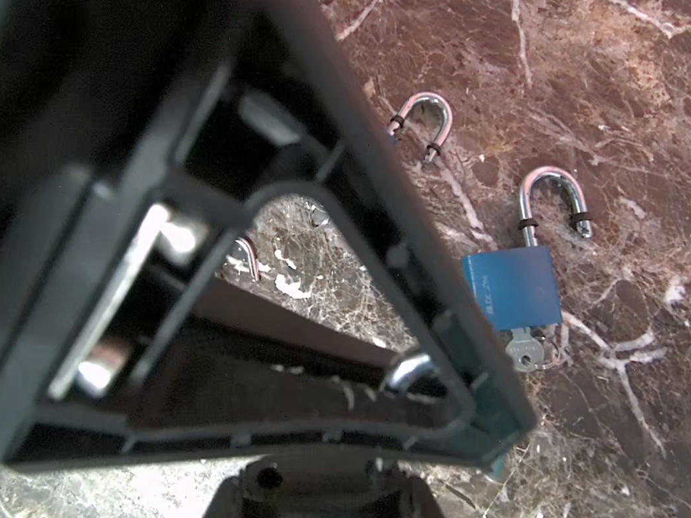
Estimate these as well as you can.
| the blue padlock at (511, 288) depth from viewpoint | 24 centimetres |
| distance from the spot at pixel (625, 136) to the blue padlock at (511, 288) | 11 centimetres |
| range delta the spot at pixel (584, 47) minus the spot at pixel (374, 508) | 19 centimetres |
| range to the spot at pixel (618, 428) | 24 centimetres |
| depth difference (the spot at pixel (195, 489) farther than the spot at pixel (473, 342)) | 17 centimetres |
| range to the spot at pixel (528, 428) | 8 centimetres |
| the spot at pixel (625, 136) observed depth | 26 centimetres |
